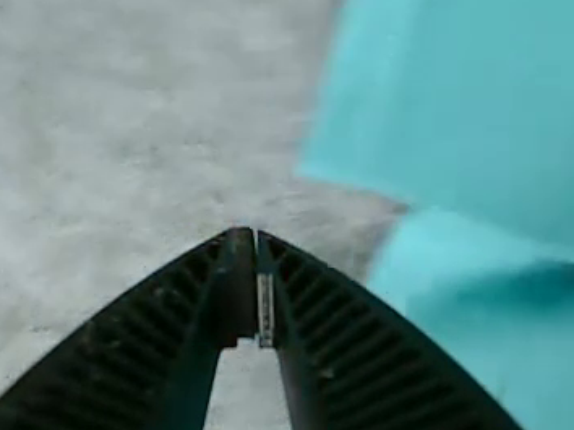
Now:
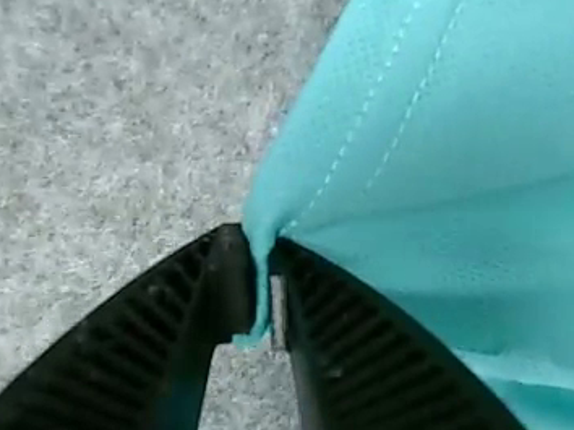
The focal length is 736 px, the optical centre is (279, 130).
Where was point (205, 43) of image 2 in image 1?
out of view
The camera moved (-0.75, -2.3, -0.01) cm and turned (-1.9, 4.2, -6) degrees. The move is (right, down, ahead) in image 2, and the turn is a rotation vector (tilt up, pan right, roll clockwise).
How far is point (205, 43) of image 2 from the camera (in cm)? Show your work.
Match in image 1: out of view, so can't triangulate
Estimated depth ~ 14.4 cm
